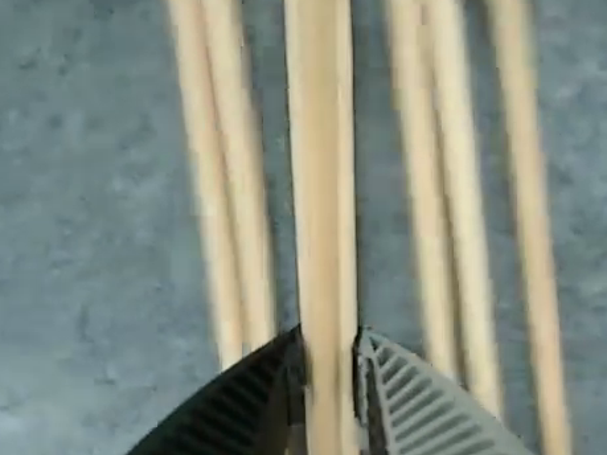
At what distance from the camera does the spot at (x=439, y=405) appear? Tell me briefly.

The z-distance from the camera to the spot at (x=439, y=405) is 10.2 centimeters.

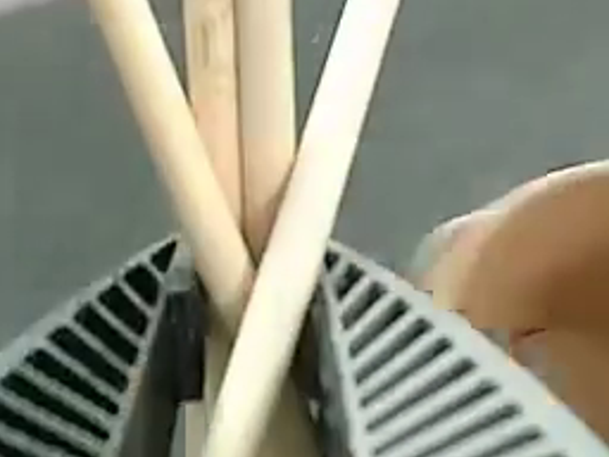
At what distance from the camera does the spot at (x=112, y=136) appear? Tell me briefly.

The z-distance from the camera to the spot at (x=112, y=136) is 49.7 centimeters.

